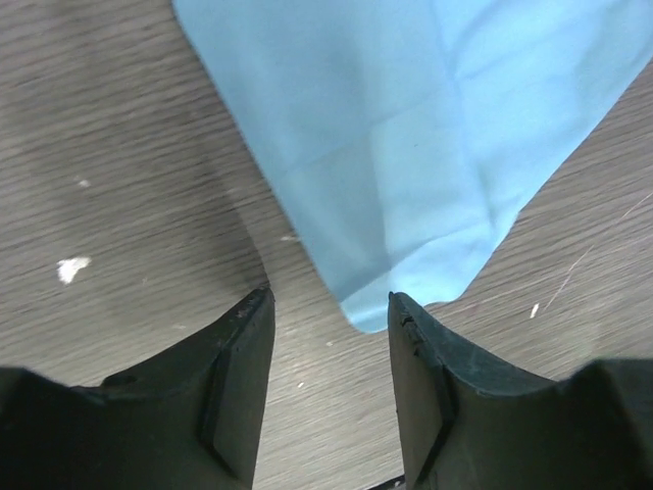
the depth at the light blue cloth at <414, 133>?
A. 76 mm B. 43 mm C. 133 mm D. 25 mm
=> C. 133 mm
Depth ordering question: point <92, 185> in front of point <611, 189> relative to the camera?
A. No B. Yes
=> B. Yes
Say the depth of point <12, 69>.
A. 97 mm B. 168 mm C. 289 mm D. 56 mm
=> A. 97 mm
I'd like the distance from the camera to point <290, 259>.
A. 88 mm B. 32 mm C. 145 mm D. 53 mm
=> C. 145 mm
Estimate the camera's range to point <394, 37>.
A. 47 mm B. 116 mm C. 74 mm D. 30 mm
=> B. 116 mm
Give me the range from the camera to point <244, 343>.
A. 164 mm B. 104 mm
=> B. 104 mm
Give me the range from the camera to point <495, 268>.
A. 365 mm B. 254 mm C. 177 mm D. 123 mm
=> C. 177 mm
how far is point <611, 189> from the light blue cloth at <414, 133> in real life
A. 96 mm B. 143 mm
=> A. 96 mm
